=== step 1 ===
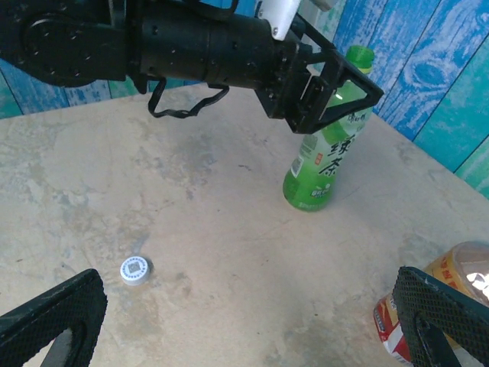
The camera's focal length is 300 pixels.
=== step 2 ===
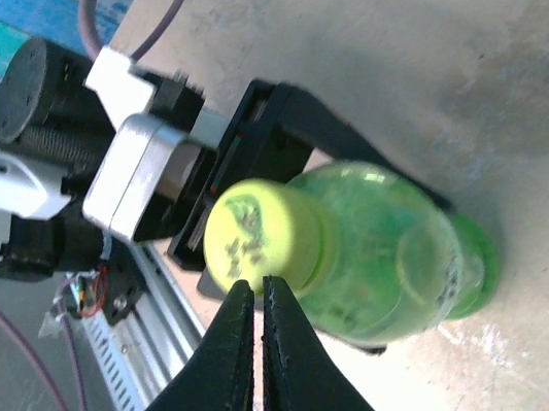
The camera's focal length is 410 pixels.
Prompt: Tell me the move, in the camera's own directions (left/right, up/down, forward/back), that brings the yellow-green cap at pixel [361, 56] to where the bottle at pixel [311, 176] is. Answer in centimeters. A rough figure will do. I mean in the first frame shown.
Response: left: 3cm, down: 11cm, forward: 9cm

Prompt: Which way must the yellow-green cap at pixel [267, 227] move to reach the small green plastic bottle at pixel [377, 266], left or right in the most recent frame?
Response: right

